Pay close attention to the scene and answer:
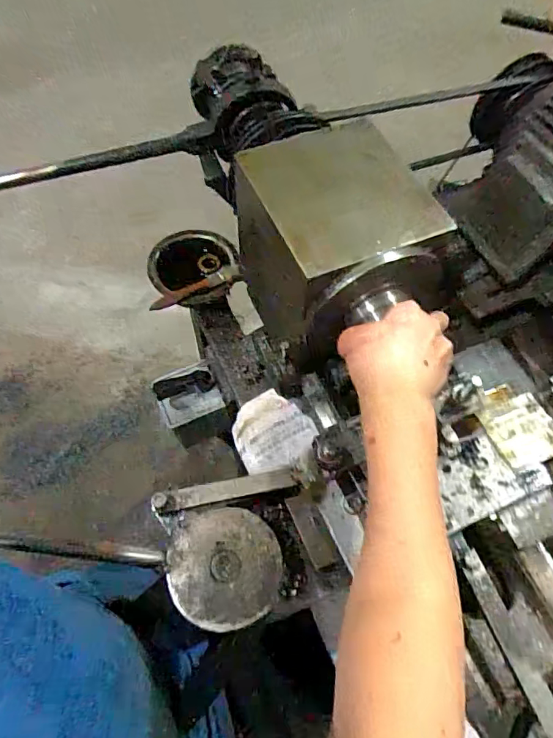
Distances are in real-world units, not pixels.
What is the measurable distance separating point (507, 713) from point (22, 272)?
1.75 metres

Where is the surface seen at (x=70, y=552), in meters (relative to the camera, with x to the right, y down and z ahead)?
(-0.187, 0.166, 0.444)

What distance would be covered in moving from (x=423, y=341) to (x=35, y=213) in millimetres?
1592

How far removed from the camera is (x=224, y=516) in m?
0.45

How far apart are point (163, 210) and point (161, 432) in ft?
2.32

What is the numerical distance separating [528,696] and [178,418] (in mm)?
525

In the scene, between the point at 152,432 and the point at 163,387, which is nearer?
the point at 163,387

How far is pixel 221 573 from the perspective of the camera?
42.7 cm

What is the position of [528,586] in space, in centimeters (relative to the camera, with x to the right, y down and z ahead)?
(24.7, 21.3, 48.1)

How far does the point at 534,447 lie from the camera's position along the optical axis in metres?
0.50

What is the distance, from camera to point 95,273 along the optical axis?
167.7 centimetres

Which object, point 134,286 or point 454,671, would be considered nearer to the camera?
point 454,671

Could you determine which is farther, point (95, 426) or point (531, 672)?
point (95, 426)

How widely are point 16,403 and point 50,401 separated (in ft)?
0.32

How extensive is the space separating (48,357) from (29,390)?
118 mm

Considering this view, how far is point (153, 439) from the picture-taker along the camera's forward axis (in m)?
1.44

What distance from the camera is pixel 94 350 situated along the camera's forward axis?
1.54 m

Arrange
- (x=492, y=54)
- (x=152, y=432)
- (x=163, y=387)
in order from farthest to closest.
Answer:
(x=152, y=432) → (x=492, y=54) → (x=163, y=387)

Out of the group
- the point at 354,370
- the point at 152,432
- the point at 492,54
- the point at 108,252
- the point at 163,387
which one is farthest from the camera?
the point at 108,252

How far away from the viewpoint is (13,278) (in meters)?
1.68

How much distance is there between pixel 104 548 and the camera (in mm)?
441

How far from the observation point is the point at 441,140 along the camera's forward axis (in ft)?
2.37

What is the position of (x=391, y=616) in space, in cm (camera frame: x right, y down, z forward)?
(6.0, 12.9, 25.6)
